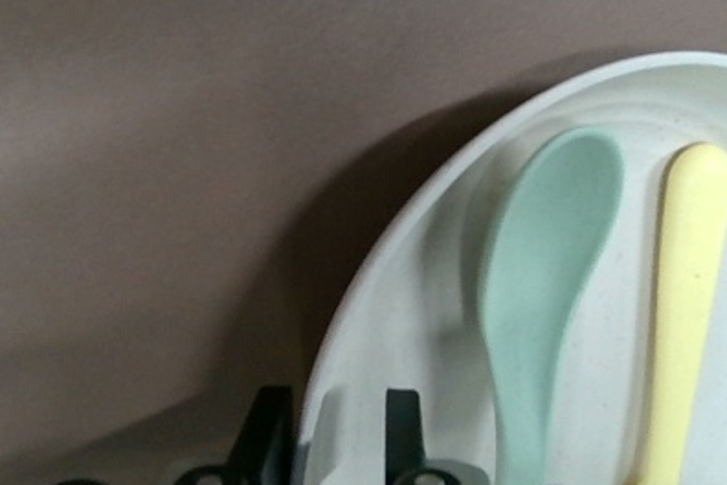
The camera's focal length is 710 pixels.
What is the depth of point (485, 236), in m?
0.172
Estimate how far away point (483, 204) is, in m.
0.171
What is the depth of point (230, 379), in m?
0.162
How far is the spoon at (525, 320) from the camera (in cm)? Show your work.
Actual size ≈ 7.6 cm
Edge pixels: (496, 432), (577, 130)
Size in pixels = √((577 - 496)² + (432 - 130)²) = 313 px
Depth = focal length · actual size / size in pixels = 710 · 7.6 / 313 = 17.2 cm
